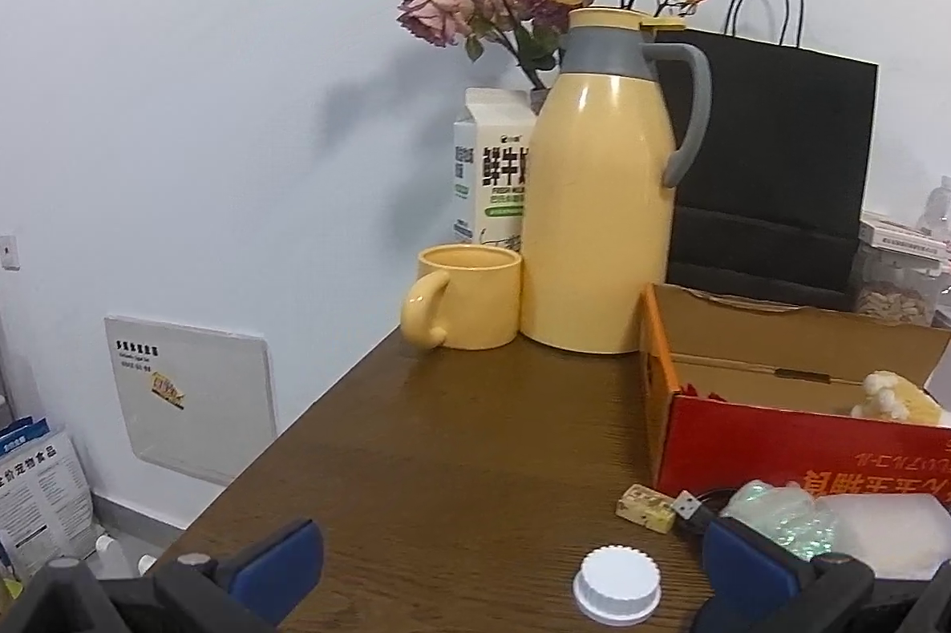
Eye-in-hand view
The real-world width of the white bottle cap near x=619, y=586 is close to 0.041 m.
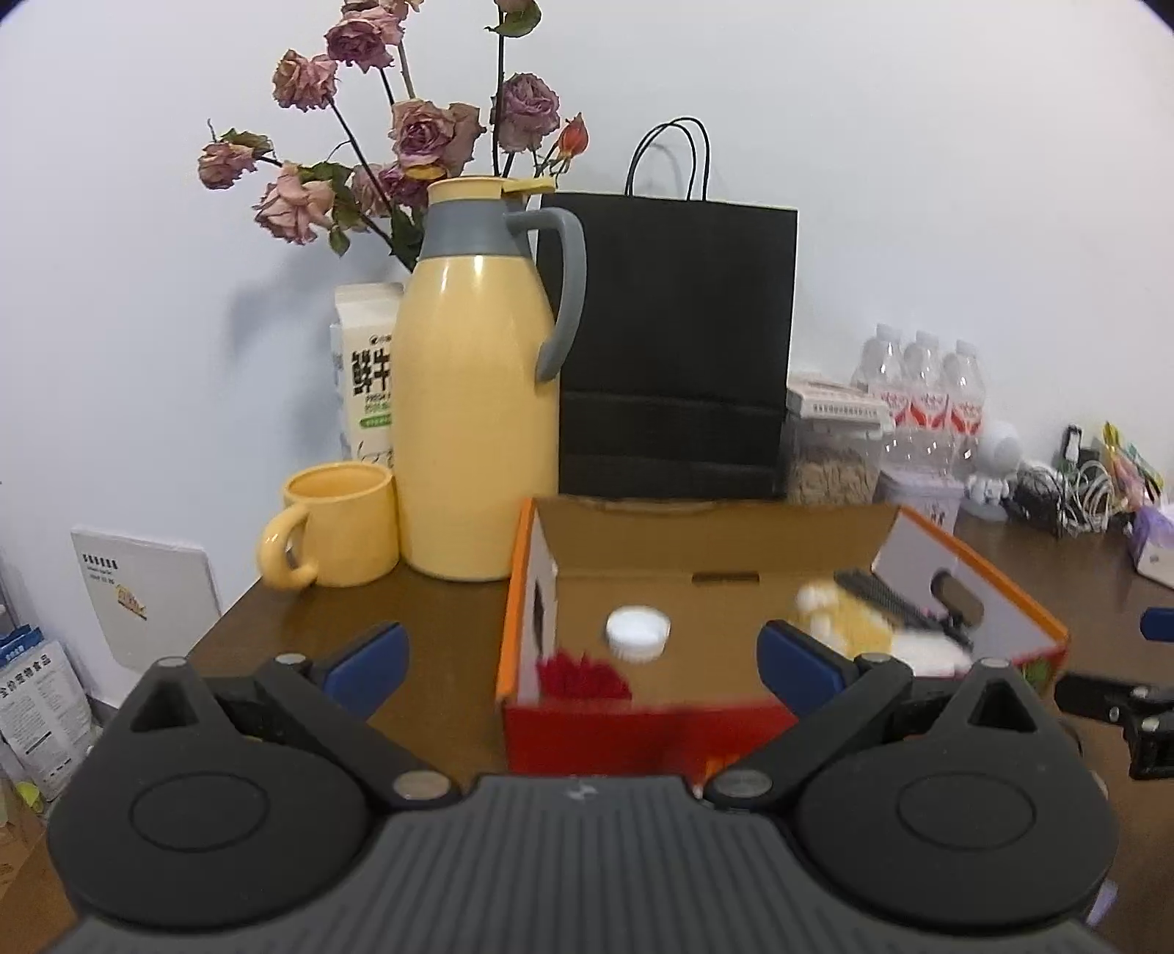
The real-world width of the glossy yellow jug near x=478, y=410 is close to 0.128 m.
